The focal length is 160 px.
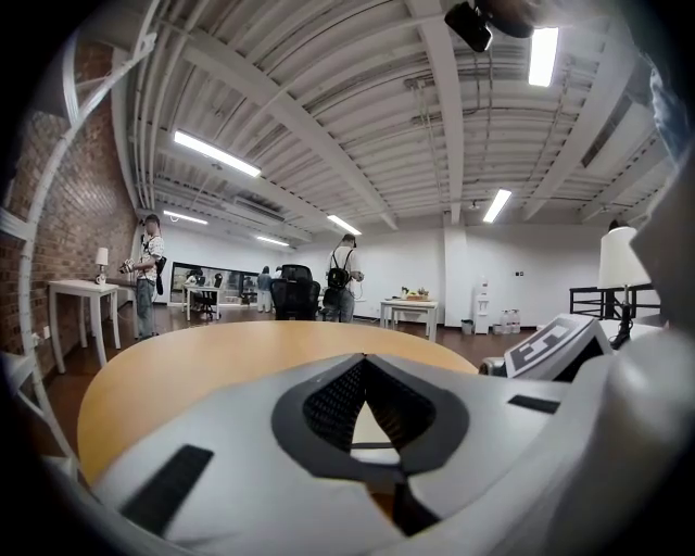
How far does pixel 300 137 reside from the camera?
4.643ft

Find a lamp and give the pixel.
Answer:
(621, 262)

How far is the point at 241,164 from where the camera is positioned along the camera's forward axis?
4.650 ft

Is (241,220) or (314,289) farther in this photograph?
(241,220)

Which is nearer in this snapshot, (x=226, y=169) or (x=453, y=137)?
(x=453, y=137)

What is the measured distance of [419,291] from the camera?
3456 millimetres

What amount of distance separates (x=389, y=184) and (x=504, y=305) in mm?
3360

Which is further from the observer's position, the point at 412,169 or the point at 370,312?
the point at 370,312

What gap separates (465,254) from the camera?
3112 millimetres

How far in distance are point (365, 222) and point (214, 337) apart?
4.340m

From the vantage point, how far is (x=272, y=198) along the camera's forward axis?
2.656m

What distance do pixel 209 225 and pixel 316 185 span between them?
3.101 metres

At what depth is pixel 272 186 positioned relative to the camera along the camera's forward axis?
8.456 feet

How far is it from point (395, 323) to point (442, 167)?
3.343 metres

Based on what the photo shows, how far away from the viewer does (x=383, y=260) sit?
413.1 centimetres

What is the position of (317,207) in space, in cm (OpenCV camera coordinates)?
(-94.7, -156.2, 361.1)

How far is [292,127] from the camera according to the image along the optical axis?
1275 millimetres

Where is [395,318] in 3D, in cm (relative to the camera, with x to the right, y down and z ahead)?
(92.6, 109.1, 388.1)
